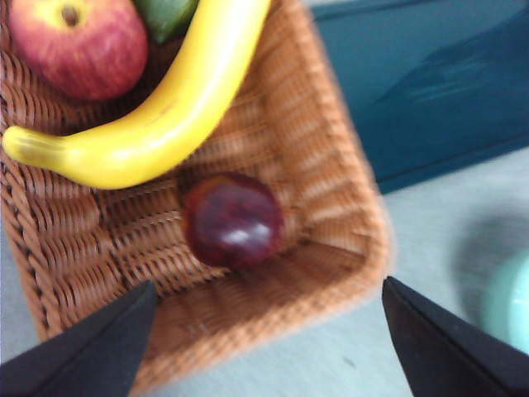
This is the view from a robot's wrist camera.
tool-frame move to the yellow banana - 6.3 cm left; 4.3 cm up; 12.2 cm forward
gripper-frame in-plane fingertip move to the red apple - 10.1 cm left; 7.8 cm up
the red apple forward distance from tips along the gripper's pointing direction - 10.7 cm
fingertip-to-woven wicker basket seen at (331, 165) distance - 13.4 cm
the glossy round plum forward offset from the jaw tips along the gripper's pointing direction - 7.8 cm
left or right from the jaws to the glossy round plum - left
